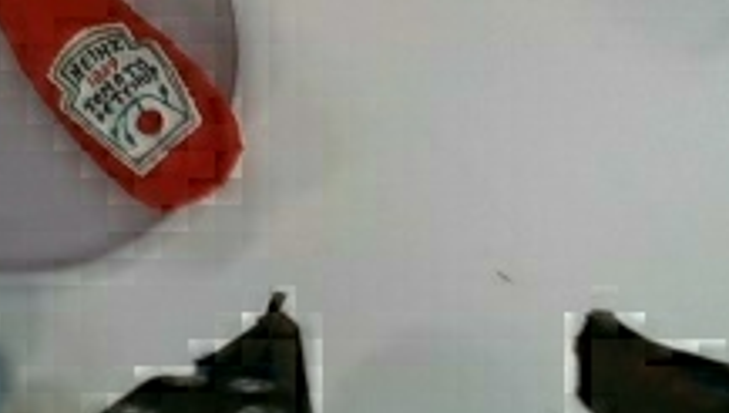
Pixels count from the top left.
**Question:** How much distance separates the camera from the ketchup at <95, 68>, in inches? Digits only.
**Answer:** 19.0

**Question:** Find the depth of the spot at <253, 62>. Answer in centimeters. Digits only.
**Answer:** 56.3

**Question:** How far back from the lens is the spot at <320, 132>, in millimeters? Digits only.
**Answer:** 570

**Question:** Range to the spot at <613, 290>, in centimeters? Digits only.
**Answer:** 59.5

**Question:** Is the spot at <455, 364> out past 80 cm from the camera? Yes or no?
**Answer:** No.

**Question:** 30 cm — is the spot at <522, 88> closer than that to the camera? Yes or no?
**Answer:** No.

